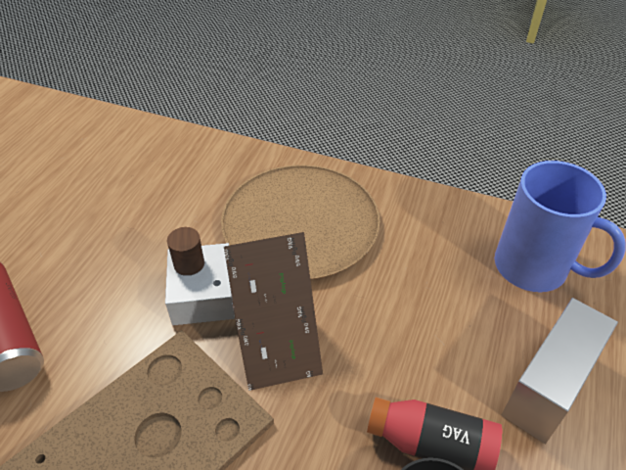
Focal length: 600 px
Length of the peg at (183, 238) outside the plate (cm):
3.7
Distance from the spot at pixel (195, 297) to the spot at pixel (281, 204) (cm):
18.2
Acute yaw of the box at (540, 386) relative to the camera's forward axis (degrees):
39
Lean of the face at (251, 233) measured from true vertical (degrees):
90
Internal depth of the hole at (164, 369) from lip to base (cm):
0.4
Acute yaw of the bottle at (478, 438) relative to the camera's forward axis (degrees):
73
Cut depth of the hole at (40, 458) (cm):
0.9
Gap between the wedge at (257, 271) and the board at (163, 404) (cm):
0.5
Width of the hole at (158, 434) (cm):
3.9
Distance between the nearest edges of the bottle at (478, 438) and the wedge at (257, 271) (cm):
6.0
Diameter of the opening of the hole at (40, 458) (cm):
0.8
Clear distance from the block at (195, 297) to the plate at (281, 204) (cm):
0.6
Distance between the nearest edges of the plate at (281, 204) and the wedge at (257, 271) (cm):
3.2
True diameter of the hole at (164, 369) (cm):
3.2
